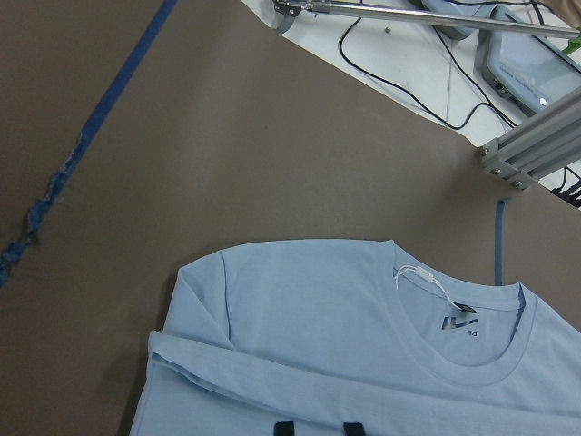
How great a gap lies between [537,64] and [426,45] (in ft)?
0.909

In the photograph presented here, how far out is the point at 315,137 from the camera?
0.398 metres

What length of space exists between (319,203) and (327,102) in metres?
0.116

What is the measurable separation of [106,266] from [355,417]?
207 millimetres

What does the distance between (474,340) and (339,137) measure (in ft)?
0.747

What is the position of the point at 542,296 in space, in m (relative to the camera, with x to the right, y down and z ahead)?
(0.271, 0.082, 0.454)

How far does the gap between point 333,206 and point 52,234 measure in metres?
0.220

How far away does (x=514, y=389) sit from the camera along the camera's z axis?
38.8cm

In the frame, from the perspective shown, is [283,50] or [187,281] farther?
[283,50]

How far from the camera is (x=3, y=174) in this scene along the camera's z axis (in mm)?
271

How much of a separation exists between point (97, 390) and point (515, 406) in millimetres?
350

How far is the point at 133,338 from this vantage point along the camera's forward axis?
0.269m

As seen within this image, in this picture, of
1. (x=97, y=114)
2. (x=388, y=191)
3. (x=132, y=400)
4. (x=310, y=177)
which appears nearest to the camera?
(x=132, y=400)

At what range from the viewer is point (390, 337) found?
1.151ft

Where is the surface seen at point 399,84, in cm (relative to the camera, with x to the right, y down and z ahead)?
(16.9, -21.0, 65.4)

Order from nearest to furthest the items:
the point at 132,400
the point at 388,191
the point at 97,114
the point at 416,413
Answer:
the point at 132,400 → the point at 97,114 → the point at 416,413 → the point at 388,191

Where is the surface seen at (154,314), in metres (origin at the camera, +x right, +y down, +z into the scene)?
(-0.090, 0.062, 0.279)

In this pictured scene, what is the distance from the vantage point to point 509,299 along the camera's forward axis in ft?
1.411

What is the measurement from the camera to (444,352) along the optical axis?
0.369m

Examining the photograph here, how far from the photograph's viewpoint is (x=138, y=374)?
0.262m

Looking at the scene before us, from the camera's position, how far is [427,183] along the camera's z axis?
440 mm

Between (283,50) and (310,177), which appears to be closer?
(310,177)

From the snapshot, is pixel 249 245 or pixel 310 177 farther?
pixel 310 177
